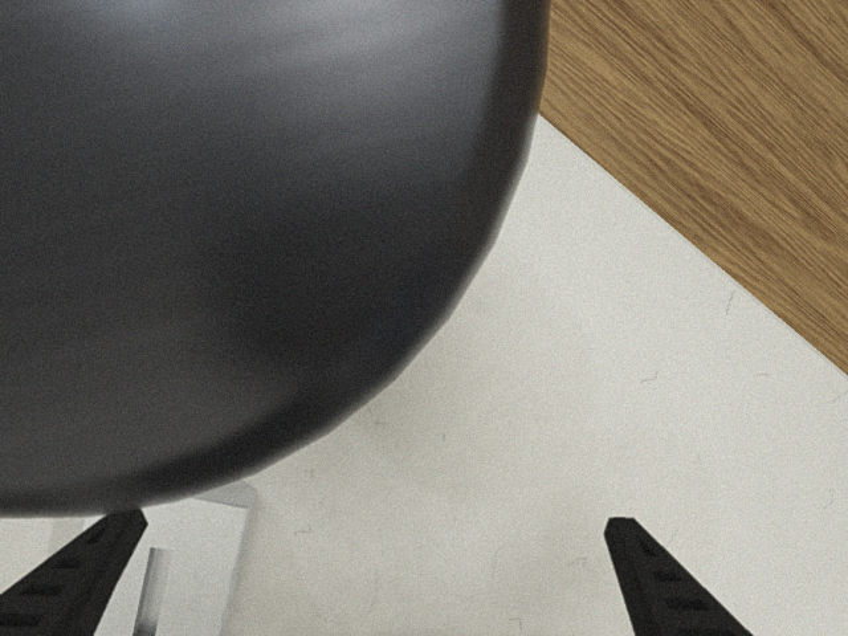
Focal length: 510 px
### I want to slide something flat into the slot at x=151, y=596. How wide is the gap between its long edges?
~6 millimeters.

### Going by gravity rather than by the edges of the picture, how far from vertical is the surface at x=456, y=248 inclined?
~45°.

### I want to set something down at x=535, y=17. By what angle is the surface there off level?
~45°.

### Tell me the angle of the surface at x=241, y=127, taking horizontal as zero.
~0°.

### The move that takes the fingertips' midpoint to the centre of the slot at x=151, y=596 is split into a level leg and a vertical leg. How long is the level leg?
~79 millimeters.

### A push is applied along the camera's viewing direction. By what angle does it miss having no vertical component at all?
~80°.

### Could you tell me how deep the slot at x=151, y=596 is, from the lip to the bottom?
~5 millimeters.

